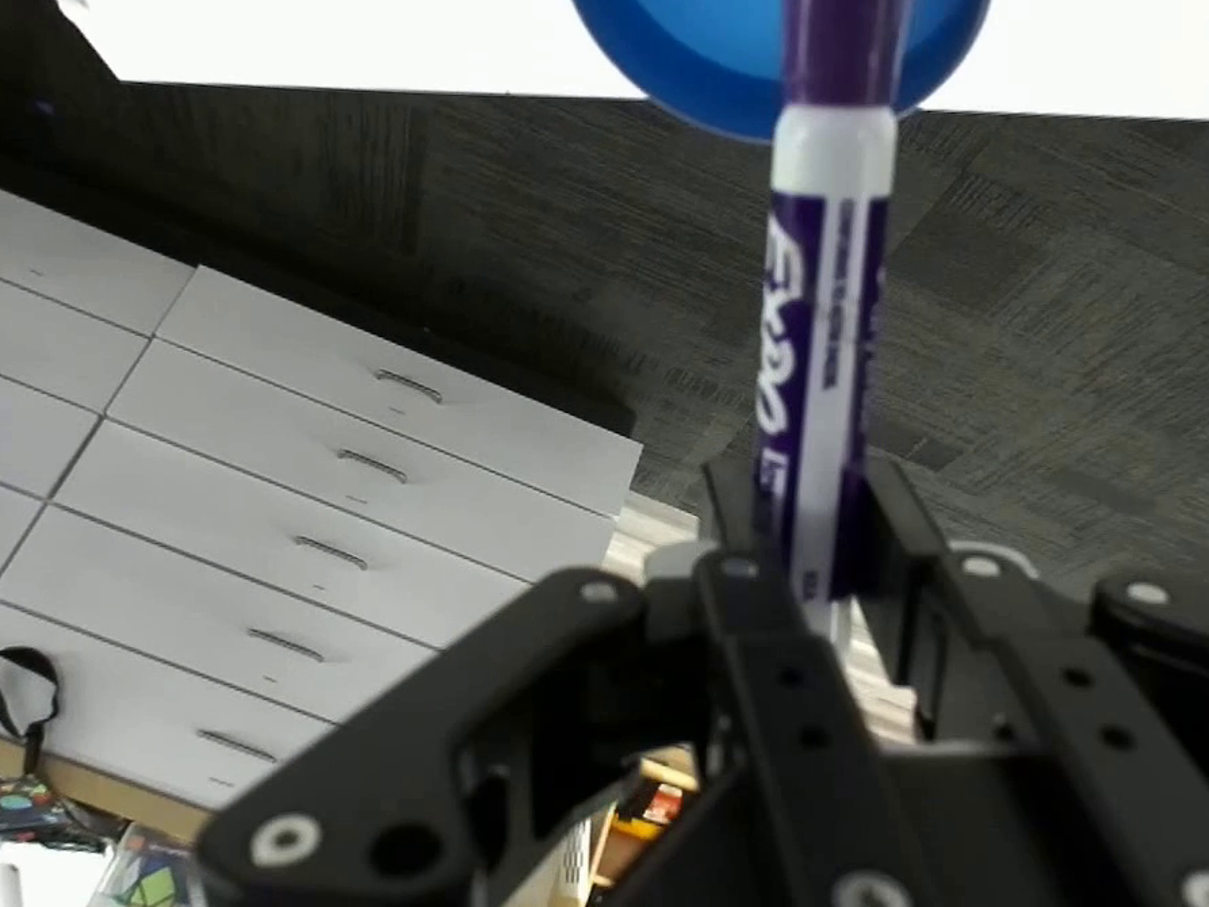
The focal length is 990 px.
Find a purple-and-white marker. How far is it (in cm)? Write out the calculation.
Location: (826, 431)
Edges: (766, 278), (878, 285)
Size in pixels = √((878 − 766)² + (285 − 278)²) = 112 px
Real size ≈ 1.6 cm
Depth = focal length × real size ÷ size in pixels = 990 × 1.6 ÷ 112 = 14.1 cm
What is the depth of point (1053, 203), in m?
1.06
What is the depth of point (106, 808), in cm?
127.0
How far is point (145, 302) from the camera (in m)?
1.53
